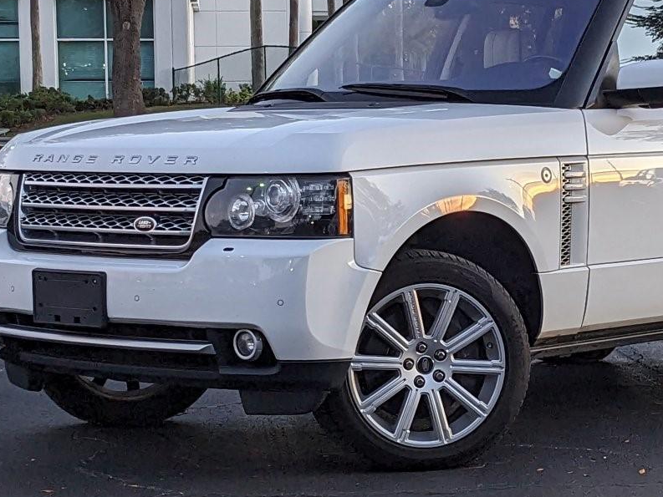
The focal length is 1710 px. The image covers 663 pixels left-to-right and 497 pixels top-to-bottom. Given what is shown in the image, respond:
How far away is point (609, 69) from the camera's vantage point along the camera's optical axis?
690 centimetres

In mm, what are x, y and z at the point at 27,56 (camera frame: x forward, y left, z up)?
(51154, 8939, 5671)

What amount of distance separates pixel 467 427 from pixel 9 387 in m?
2.99

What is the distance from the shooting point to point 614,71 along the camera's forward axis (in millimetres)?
6906

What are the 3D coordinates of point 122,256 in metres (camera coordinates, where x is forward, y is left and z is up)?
(6.15, 0.74, -0.03)

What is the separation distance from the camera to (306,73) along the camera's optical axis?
7.57 m

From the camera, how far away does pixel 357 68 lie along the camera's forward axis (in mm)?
7384

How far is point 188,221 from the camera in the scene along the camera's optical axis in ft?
19.6

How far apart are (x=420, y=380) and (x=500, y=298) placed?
0.42 m

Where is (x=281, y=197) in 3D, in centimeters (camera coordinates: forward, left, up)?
(586, 17, 17)

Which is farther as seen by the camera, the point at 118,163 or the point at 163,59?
the point at 163,59

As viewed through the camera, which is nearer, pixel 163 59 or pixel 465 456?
pixel 465 456

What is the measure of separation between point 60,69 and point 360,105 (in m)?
45.1

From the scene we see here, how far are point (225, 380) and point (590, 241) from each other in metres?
1.66

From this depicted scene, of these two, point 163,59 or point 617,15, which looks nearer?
point 617,15

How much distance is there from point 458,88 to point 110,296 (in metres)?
1.78

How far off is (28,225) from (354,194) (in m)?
1.36

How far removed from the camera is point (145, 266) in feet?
19.7

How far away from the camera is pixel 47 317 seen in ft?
20.5

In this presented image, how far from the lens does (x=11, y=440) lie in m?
7.13

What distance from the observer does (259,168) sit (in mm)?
5864
